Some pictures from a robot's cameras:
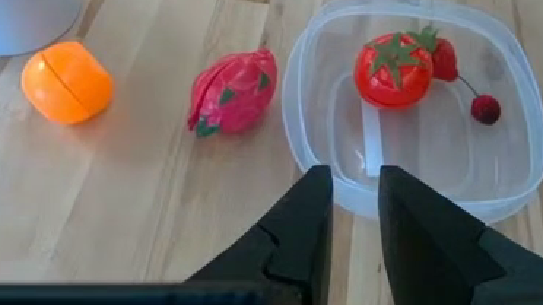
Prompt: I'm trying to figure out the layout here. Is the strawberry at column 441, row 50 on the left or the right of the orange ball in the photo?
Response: right

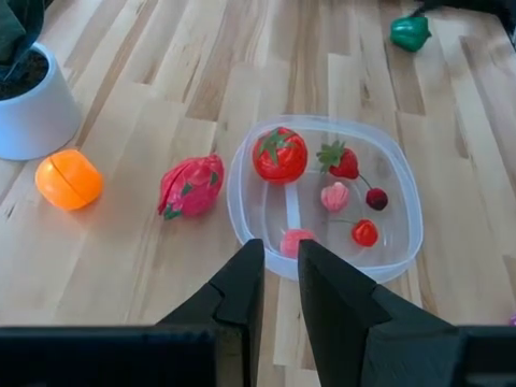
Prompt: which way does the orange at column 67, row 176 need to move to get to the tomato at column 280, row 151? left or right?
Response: right

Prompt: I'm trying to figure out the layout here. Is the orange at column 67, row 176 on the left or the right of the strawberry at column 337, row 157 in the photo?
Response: left

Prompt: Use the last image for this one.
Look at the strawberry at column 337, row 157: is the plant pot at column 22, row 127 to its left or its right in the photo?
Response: left

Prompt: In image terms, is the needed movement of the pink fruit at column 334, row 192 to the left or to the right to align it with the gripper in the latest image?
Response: left

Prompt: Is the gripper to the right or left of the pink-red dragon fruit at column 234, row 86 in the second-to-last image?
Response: right

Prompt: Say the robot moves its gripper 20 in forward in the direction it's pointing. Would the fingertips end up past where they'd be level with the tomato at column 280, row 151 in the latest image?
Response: yes

